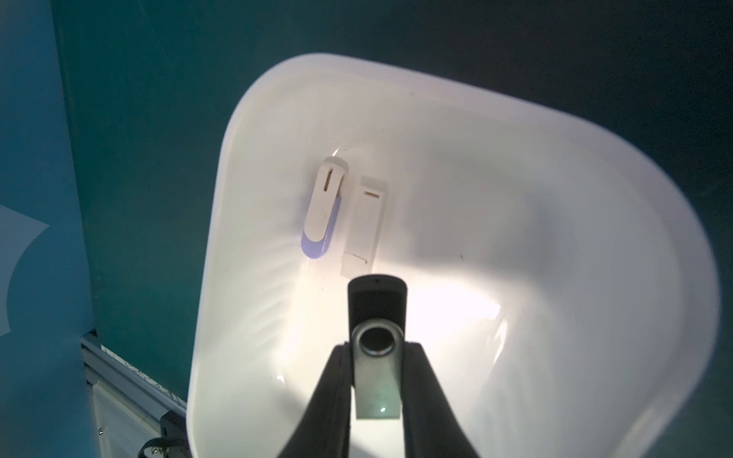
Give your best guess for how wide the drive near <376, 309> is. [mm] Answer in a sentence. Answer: A grasp on the drive near <376, 309> requires a jaw opening of about 17 millimetres.
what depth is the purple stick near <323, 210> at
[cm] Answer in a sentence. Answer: In this image, the depth of the purple stick near <323, 210> is roughly 16 centimetres.
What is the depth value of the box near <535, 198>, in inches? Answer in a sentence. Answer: From the lens, the box near <535, 198> is about 5 inches away.
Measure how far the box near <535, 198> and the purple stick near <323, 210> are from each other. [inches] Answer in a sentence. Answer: The purple stick near <323, 210> lies at a distance from the box near <535, 198> of about 4 inches.
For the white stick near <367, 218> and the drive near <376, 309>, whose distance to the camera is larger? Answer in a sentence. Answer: Between the white stick near <367, 218> and the drive near <376, 309>, the one lying at greater depth is the white stick.
